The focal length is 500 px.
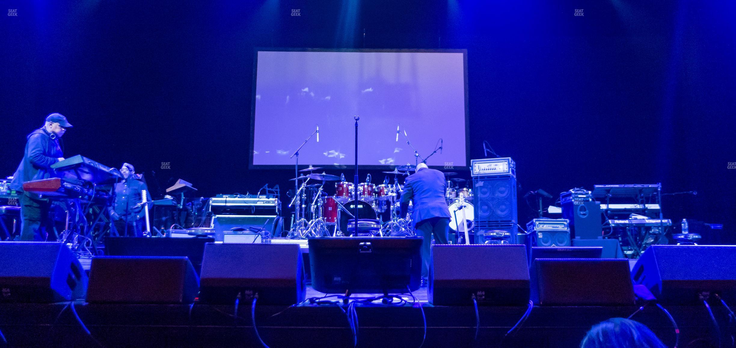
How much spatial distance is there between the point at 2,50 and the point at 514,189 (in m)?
9.29

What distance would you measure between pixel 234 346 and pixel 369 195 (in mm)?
5431

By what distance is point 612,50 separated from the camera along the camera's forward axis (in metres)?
9.20

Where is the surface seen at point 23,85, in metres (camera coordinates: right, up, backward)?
(-6.24, 1.60, -8.98)

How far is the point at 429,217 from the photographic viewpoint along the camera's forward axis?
5.47 metres

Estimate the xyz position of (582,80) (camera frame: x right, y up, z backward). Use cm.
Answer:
(395, 172, -915)

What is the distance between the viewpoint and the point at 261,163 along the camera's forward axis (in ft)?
29.1

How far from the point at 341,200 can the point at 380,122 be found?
2083 mm

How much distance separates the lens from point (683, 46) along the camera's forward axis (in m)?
9.20

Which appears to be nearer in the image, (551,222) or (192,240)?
(192,240)

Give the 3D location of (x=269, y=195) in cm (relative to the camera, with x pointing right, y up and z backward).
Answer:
(-162, -36, -815)

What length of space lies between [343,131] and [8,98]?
19.9 feet

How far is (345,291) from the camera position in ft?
8.67

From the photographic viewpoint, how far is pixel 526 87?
30.1 feet

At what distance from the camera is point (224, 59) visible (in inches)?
364

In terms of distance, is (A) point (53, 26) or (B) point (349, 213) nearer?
(B) point (349, 213)

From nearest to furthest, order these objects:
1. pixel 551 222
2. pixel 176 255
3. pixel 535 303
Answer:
pixel 535 303
pixel 176 255
pixel 551 222

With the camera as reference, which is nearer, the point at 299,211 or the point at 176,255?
the point at 176,255

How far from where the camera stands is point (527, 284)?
8.09 ft

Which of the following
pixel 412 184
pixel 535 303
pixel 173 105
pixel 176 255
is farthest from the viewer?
pixel 173 105

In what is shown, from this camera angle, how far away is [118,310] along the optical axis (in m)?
2.44

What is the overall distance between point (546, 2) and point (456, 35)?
178 centimetres

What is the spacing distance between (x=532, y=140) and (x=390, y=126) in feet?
8.56
